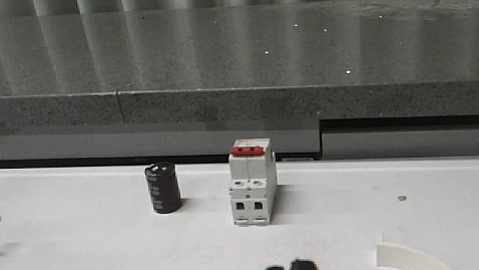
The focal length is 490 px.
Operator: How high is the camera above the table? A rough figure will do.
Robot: 266 mm.
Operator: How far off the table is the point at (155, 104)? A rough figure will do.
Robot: 85 mm.
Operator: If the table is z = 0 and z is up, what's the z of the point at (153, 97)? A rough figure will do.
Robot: 94 mm.
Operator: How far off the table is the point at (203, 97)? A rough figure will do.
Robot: 91 mm.
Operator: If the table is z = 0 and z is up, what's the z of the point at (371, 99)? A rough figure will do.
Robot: 81 mm.
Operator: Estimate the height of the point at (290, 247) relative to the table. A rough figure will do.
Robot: 0 mm.
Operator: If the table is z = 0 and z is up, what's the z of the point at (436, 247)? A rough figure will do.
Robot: 0 mm.
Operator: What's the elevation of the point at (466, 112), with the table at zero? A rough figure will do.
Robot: 63 mm.
